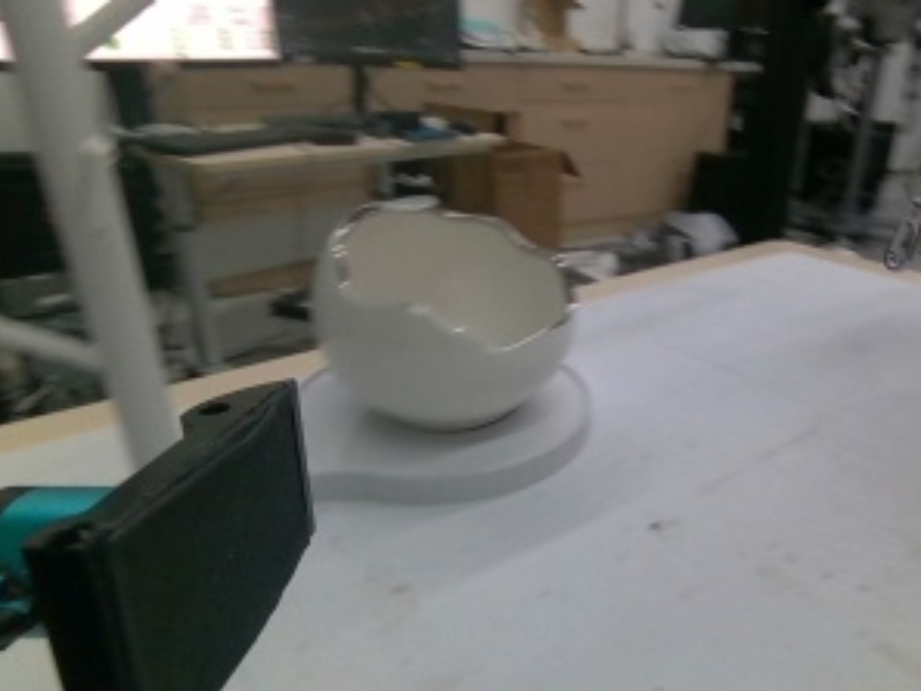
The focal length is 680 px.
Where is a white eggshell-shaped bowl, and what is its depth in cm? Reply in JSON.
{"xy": [404, 339], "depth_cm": 29.8}
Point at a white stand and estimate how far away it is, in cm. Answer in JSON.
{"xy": [379, 460], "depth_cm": 32.3}
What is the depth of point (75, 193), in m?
0.23
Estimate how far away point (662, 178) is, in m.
3.41
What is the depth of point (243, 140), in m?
1.38
